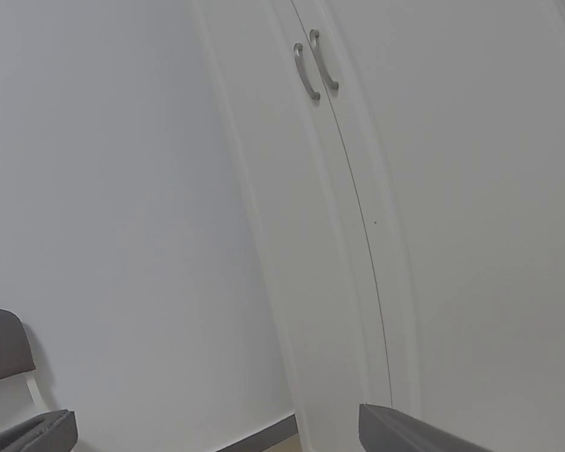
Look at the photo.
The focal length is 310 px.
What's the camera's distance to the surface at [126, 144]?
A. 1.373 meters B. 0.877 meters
B. 0.877 meters
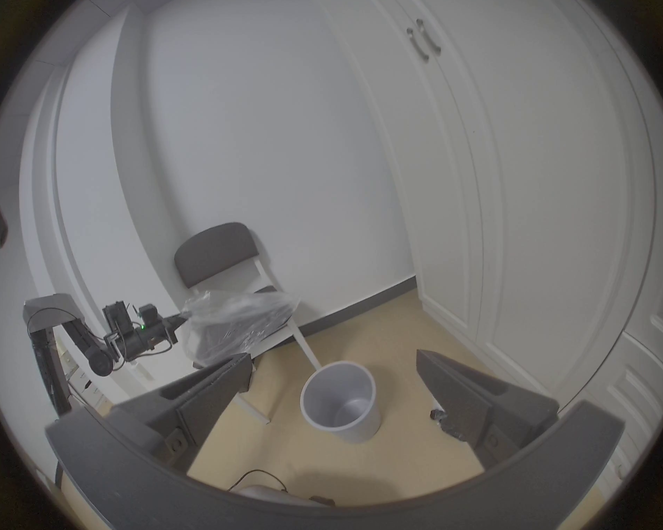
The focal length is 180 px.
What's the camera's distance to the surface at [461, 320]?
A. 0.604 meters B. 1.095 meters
A. 0.604 meters
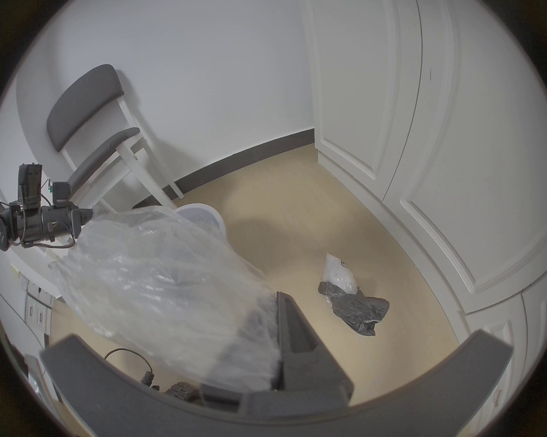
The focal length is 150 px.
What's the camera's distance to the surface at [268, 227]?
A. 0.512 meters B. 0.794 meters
A. 0.512 meters
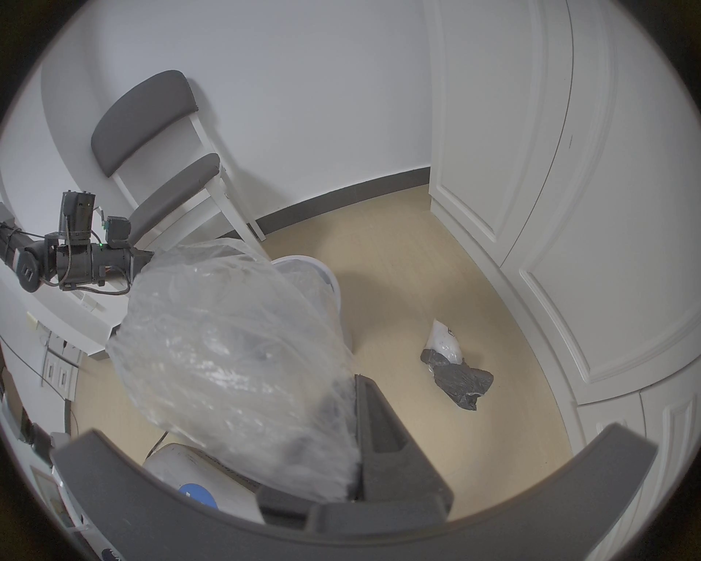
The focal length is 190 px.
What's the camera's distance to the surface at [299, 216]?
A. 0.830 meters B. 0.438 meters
A. 0.830 meters
